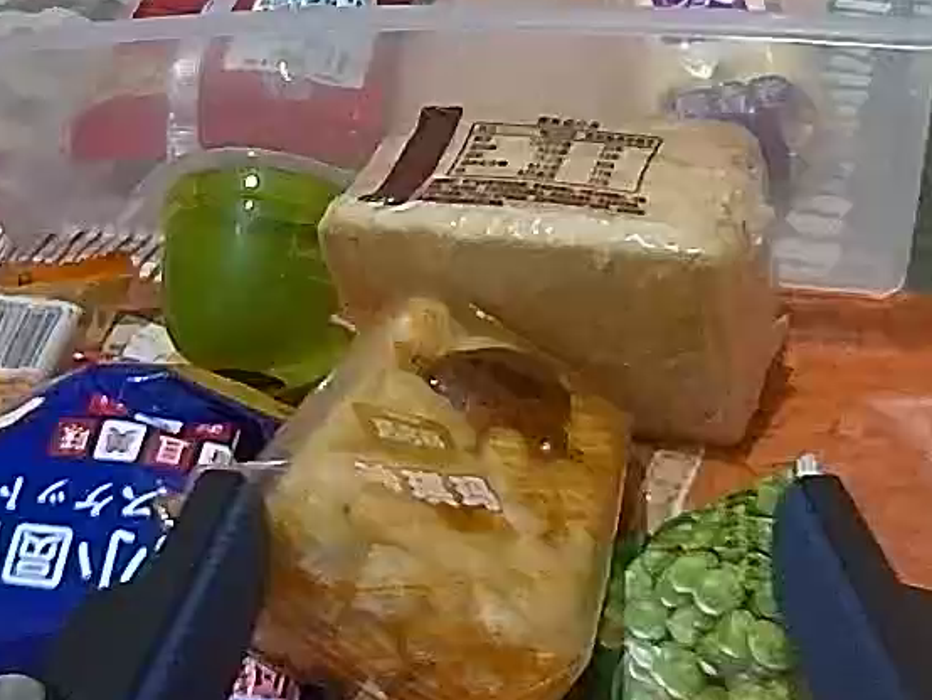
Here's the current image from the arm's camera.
Left/right direction to push the blue bag seen at [41, 562] to the green jelly cup: right.
To sit at the horizontal centre of the frame, the green pea packet should move left.
Looking at the image, the green jelly cup is positioned relative to the yellow chip bag seen at [444, 562] in this vertical direction: up.
For the green jelly cup to get to the tan cake block seen at [559, 259], it must be dragged across the image to the right.
direction to move the yellow chip bag seen at [444, 562] to reach the green jelly cup, left or right: left
The depth of the green pea packet relative to the green jelly cup, from the camera's perspective: closer.
The way the green jelly cup must go, vertically in the frame, to land at the blue bag seen at [41, 562] is down.
the blue bag seen at [41, 562] is the destination; in depth from the camera, the green jelly cup goes closer
